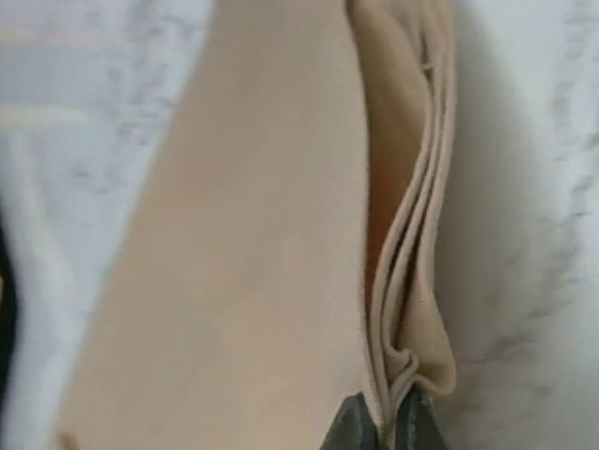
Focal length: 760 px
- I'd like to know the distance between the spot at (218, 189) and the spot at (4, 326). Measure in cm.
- Approx. 40.0 cm
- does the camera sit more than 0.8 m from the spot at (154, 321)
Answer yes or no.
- No
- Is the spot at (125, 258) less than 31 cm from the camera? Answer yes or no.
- No
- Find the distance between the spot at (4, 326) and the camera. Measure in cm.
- Approx. 64.3 cm
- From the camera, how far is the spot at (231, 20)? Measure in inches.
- Approx. 12.0 in
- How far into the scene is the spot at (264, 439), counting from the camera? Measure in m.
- Approx. 0.278 m
